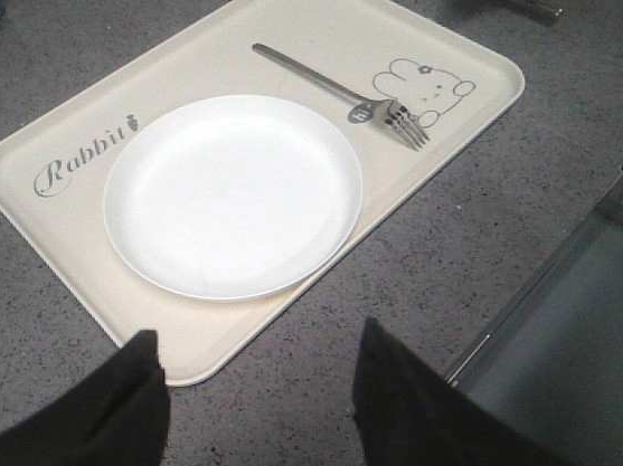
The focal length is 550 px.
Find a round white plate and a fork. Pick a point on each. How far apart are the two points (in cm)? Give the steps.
Round white plate: at (232, 198), depth ≈ 40.2 cm
Fork: at (388, 111), depth ≈ 44.0 cm
Offset across the image ≈ 14.3 cm
Depth offset = 44.0 − 40.2 = 3.8 cm
Straight-line distance = √(offset across the image² + depth offset²) = √(14.3² + 3.8²) = 14.8 cm
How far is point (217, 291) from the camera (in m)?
0.361
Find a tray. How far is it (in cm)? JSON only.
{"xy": [45, 176], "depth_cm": 43.1}
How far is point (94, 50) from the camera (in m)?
0.518
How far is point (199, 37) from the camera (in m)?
0.512
